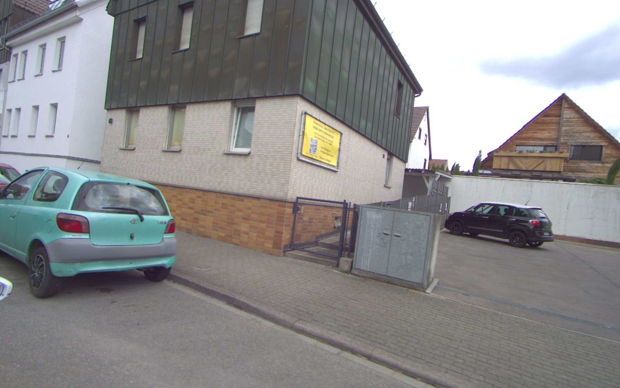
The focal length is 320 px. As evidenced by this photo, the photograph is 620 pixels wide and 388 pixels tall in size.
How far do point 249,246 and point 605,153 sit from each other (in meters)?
28.0

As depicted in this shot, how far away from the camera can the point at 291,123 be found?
7.14 meters

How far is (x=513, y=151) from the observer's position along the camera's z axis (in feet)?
81.6

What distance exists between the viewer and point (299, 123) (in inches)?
283

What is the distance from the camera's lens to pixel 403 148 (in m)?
14.0

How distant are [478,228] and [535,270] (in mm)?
5780

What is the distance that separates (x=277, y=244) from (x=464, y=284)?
12.8 feet

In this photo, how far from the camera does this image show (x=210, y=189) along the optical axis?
8.36 meters

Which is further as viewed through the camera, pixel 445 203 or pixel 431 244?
pixel 445 203

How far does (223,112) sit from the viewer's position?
27.1ft

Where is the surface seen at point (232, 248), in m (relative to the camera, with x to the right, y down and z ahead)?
(-1.86, 1.04, 7.51)

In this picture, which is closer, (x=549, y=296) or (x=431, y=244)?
(x=431, y=244)

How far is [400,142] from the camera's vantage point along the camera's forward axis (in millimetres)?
13426

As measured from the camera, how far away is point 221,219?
26.4 ft

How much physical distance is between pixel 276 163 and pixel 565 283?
7033mm

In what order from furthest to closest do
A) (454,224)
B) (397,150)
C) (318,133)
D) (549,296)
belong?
(454,224), (397,150), (318,133), (549,296)

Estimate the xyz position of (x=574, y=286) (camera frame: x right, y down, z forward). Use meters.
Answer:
(5.77, 1.76, 6.98)

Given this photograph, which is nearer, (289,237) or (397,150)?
(289,237)

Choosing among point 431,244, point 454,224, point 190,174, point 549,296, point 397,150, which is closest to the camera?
point 431,244

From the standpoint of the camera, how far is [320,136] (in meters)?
7.91

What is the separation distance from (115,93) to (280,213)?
8.03 meters

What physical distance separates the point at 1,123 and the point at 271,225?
1854cm

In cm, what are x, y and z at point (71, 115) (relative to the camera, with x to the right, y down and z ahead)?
(-956, -333, 1272)
